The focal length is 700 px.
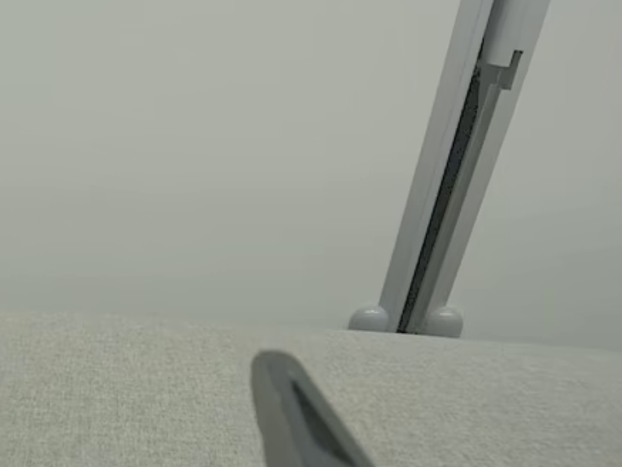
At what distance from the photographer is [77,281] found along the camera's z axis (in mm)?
693

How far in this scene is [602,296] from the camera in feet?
2.735

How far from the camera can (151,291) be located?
0.714 metres

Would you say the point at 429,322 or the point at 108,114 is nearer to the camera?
the point at 108,114

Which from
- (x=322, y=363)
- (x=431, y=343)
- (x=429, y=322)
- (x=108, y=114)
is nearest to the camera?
(x=322, y=363)

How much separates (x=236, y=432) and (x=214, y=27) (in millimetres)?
431

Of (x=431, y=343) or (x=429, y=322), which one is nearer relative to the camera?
(x=431, y=343)

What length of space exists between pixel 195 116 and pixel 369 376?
36.3 cm

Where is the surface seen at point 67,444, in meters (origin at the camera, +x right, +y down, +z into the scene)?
(-0.101, 0.089, 0.274)

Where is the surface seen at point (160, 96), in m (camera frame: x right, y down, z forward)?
(-0.139, -0.127, 0.647)

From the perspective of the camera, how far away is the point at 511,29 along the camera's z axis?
70.6cm

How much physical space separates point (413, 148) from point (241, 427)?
18.09 inches

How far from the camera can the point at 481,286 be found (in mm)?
801

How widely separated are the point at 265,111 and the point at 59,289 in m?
0.274

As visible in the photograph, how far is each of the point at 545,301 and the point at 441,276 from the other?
12.0cm

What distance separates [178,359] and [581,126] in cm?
53.1

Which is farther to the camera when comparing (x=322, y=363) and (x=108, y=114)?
(x=108, y=114)

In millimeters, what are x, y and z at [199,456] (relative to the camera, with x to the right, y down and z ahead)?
(-45, 94, 284)

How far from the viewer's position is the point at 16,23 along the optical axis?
0.597 m

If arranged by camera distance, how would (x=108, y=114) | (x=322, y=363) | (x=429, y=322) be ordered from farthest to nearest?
(x=429, y=322) → (x=108, y=114) → (x=322, y=363)

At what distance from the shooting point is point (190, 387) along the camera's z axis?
1.097ft

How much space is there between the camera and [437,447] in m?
0.323

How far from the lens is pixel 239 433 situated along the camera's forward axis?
0.304 m
